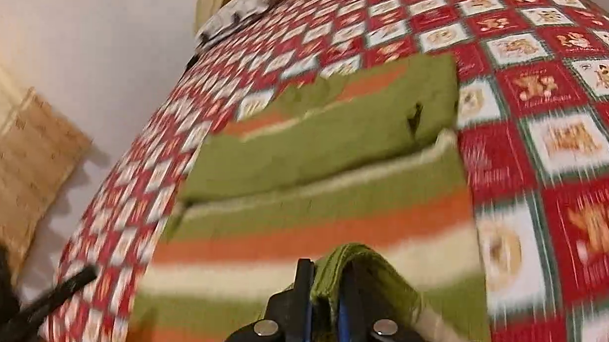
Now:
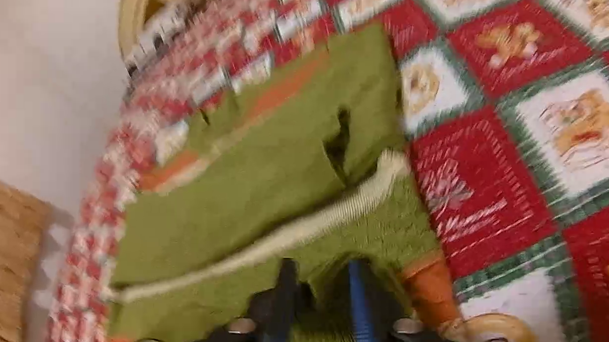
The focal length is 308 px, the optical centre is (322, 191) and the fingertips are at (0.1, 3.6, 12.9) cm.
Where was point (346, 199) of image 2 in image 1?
[412, 155]
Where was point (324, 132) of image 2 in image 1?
[403, 114]
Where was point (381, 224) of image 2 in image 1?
[432, 171]
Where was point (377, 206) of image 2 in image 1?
[431, 161]
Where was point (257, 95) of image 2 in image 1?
[348, 83]
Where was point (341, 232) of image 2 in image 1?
[405, 173]
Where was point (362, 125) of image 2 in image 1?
[430, 114]
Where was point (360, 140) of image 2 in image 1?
[428, 121]
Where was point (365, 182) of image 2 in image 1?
[426, 147]
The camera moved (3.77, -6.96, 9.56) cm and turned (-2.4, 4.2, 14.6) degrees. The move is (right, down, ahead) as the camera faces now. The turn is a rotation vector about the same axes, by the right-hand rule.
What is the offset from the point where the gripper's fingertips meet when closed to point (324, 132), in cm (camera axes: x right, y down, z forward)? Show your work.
Match in image 1: (403, 114)
Lens distortion: too large to triangulate
Estimated depth ≈ 22.4 cm
Right of the camera = (x − centre x) × depth / focal length = (324 − 322) × 22.4 / 308 = 0.1 cm
Down from the camera = (y − centre y) × depth / focal length = (132 − 191) × 22.4 / 308 = -4.3 cm
Offset = (right, down, depth) − fingertips = (0.1, -4.3, 22.4) − (0.1, 3.6, 12.9) = (0.0, -7.9, 9.5) cm
Between the fingers? no
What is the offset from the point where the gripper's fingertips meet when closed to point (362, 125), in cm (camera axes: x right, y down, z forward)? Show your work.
Match in image 1: (430, 114)
Lens distortion: too large to triangulate
Estimated depth ≈ 20.6 cm
Right of the camera ≈ 2.8 cm
Down from the camera ≈ -4.5 cm
Offset = (right, down, depth) − fingertips = (2.8, -4.5, 20.6) − (0.1, 3.6, 12.9) = (2.7, -8.1, 7.7) cm
Between the fingers? no
